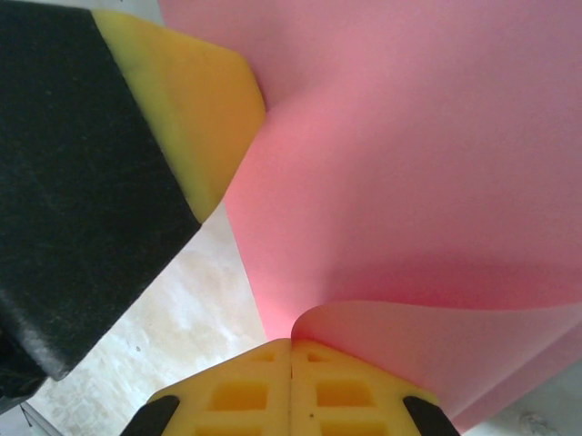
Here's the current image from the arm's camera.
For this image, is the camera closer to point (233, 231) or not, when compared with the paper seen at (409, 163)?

No.

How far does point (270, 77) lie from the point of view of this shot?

88 millimeters.

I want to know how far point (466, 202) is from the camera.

71 millimeters.

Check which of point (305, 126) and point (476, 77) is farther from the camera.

Point (305, 126).

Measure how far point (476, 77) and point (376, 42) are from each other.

20 millimeters.

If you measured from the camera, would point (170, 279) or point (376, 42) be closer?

Point (376, 42).

